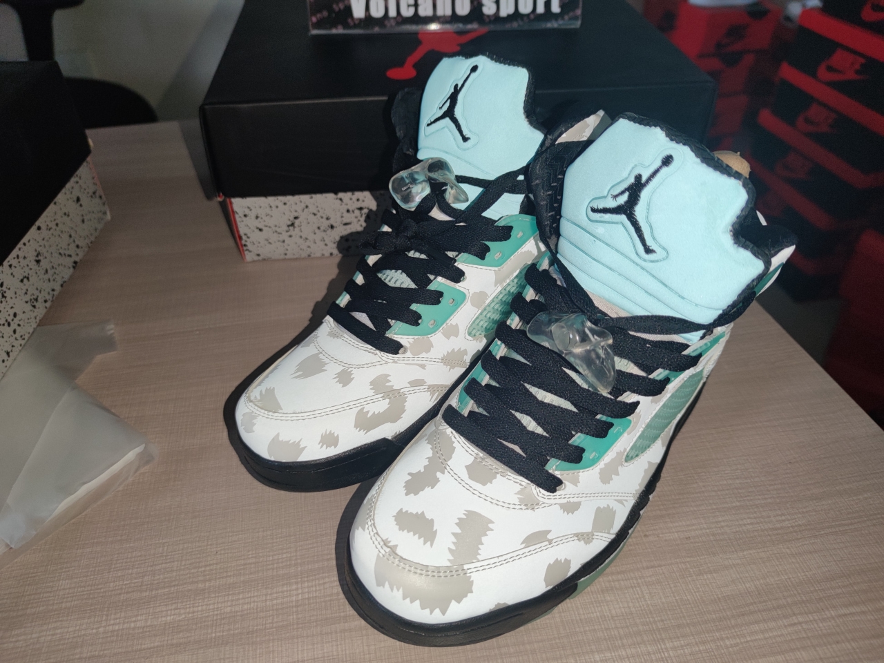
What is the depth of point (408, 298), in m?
0.306
